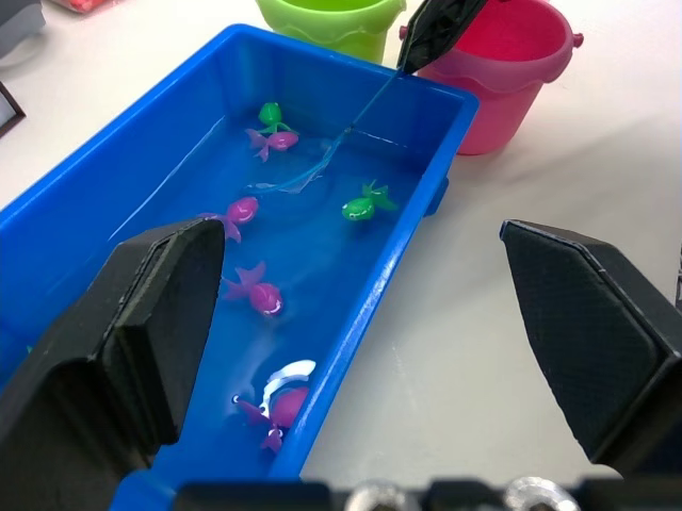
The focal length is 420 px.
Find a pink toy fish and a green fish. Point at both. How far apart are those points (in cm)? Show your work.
Pink toy fish: at (263, 295), depth ≈ 25.5 cm
Green fish: at (360, 208), depth ≈ 28.5 cm
Difference across the image ≈ 8.2 cm
Depth difference = 28.5 - 25.5 = 3.0 cm
Distance = √(difference across the image² + depth difference²) = √(8.2² + 3.0²) = 8.7 cm
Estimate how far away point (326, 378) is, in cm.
17.1
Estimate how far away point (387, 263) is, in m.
0.204
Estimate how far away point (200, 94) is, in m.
0.292
